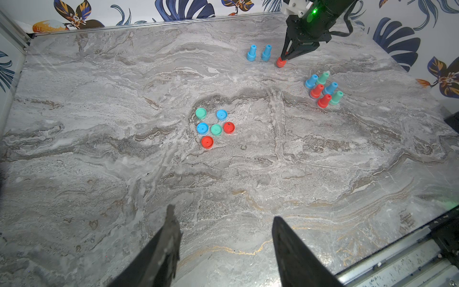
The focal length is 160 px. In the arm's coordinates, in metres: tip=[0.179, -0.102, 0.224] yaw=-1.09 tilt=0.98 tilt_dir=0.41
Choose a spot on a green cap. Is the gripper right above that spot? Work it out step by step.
Green cap: at (201, 113)
Going straight down, the gripper lands at: (212, 229)
Error right in the picture ≈ -0.035 m
Error up in the picture ≈ 0.231 m
Picture right, in the arm's axes = (cos(yaw), sin(yaw)) = (cos(-1.09), sin(-1.09)) = (0.462, -0.887)
Picture up, in the arm's axes = (-sin(yaw), cos(yaw)) = (0.887, 0.462)
Move = error right * picture right + error up * picture up = -0.035 * (0.462, -0.887) + 0.231 * (0.887, 0.462) = (0.189, 0.138) m
New position = tip + move = (0.179, -0.102) + (0.189, 0.138) = (0.368, 0.036) m
Distance to move = sqrt(0.189^2 + 0.138^2) = 0.234 m
Lined up (within 0.02 m)? 0.234 >= 0.02, so no
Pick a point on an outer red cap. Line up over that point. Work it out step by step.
Outer red cap: at (208, 140)
Going straight down, the gripper lands at: (212, 229)
Error right in the picture ≈ -0.016 m
Error up in the picture ≈ 0.161 m
Picture right, in the arm's axes = (cos(yaw), sin(yaw)) = (cos(-1.09), sin(-1.09)) = (0.462, -0.887)
Picture up, in the arm's axes = (-sin(yaw), cos(yaw)) = (0.887, 0.462)
Move = error right * picture right + error up * picture up = -0.016 * (0.462, -0.887) + 0.161 * (0.887, 0.462) = (0.135, 0.089) m
New position = tip + move = (0.179, -0.102) + (0.135, 0.089) = (0.314, -0.013) m
Distance to move = sqrt(0.135^2 + 0.089^2) = 0.162 m
Lined up to begin with (within 0.02 m)? 0.162 >= 0.02, so no
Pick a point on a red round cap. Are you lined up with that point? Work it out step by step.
Red round cap: at (228, 127)
Going straight down, the gripper lands at: (212, 229)
Error right in the picture ≈ 0.030 m
Error up in the picture ≈ 0.198 m
Picture right, in the arm's axes = (cos(yaw), sin(yaw)) = (cos(-1.09), sin(-1.09)) = (0.462, -0.887)
Picture up, in the arm's axes = (-sin(yaw), cos(yaw)) = (0.887, 0.462)
Move = error right * picture right + error up * picture up = 0.030 * (0.462, -0.887) + 0.198 * (0.887, 0.462) = (0.189, 0.065) m
New position = tip + move = (0.179, -0.102) + (0.189, 0.065) = (0.368, -0.037) m
Distance to move = sqrt(0.189^2 + 0.065^2) = 0.200 m
Lined up (within 0.02 m)? 0.200 >= 0.02, so no
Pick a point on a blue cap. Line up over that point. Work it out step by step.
Blue cap: at (222, 114)
Going straight down, the gripper lands at: (212, 229)
Error right in the picture ≈ 0.015 m
Error up in the picture ≈ 0.229 m
Picture right, in the arm's axes = (cos(yaw), sin(yaw)) = (cos(-1.09), sin(-1.09)) = (0.462, -0.887)
Picture up, in the arm's axes = (-sin(yaw), cos(yaw)) = (0.887, 0.462)
Move = error right * picture right + error up * picture up = 0.015 * (0.462, -0.887) + 0.229 * (0.887, 0.462) = (0.210, 0.092) m
New position = tip + move = (0.179, -0.102) + (0.210, 0.092) = (0.389, -0.010) m
Distance to move = sqrt(0.210^2 + 0.092^2) = 0.229 m
Lined up to begin with (within 0.02 m)? 0.229 >= 0.02, so no
